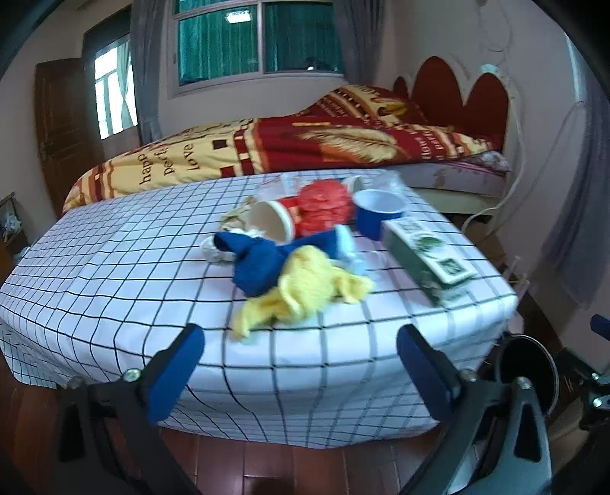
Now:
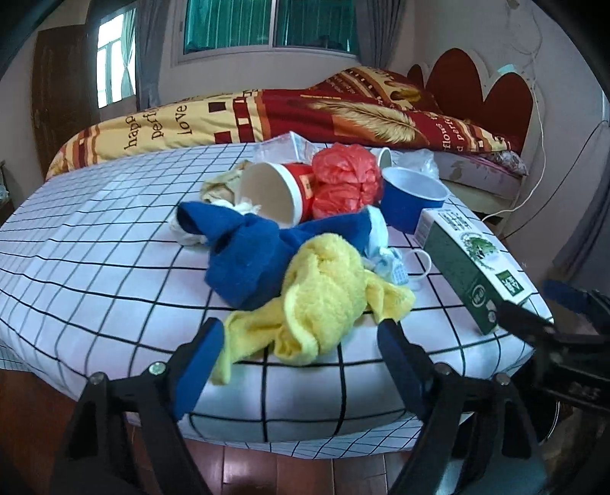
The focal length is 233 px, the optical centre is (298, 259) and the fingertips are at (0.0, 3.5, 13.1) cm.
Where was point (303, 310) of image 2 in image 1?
[291, 288]
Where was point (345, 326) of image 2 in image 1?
[320, 299]
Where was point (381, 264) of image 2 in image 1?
[346, 262]
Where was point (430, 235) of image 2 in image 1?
[391, 240]
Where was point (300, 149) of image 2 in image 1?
[291, 185]
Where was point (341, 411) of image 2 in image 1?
[324, 359]
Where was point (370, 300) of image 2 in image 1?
[338, 286]
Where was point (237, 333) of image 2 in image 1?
[252, 309]
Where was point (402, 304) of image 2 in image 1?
[360, 288]
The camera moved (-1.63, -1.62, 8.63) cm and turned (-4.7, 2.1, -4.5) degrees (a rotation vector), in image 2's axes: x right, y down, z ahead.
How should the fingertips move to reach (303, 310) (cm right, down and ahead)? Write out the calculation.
Match in image 1: (291, 288)
Lens distortion: small
With the camera's turn undone = (291, 288) rotated by (4.7, -2.1, 4.5) degrees = (281, 268)
Parallax in y = 268 - 310 = -42 px
Pixels from centre = 268 - 259 = 9 px
Depth = (focal length * move down - pixels from centre * move ahead) / parallax = (233 * (-1.62) - 9 * 8.63) / (-42) = (-377.46 - 77.67) / (-42) = -455.13 / (-42) = 10.8 cm
Right of the camera = (x - centre x) * depth / focal length = (303 - 298) * 10.8 / 233 = 0.2 cm
Down from the camera = (y - centre y) * depth / focal length = (310 - 259) * 10.8 / 233 = 2.4 cm
Offset = (right, down, depth) - fingertips = (0.2, 2.4, 10.8) - (0.0, 3.5, 13.1) = (0.2, -1.1, -2.3) cm
Between the fingers? maybe
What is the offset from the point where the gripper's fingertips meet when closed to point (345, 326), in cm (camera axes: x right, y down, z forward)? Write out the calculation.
Match in image 1: (320, 299)
Lens distortion: small
With the camera's turn undone = (320, 299) rotated by (4.7, -2.1, 4.5) degrees = (309, 281)
Parallax in y = 281 - 326 = -45 px
Pixels from centre = 281 - 259 = 22 px
Depth = (focal length * move down - pixels from centre * move ahead) / parallax = (233 * (-1.62) - 22 * 8.63) / (-45) = (-377.46 - 189.86) / (-45) = -567.32 / (-45) = 12.6 cm
Right of the camera: about 2.7 cm
Down from the camera: about 3.8 cm
Offset = (right, down, depth) - fingertips = (2.7, 3.8, 12.6) - (0.0, 3.5, 13.1) = (2.7, 0.3, -0.5) cm
Between the fingers? maybe
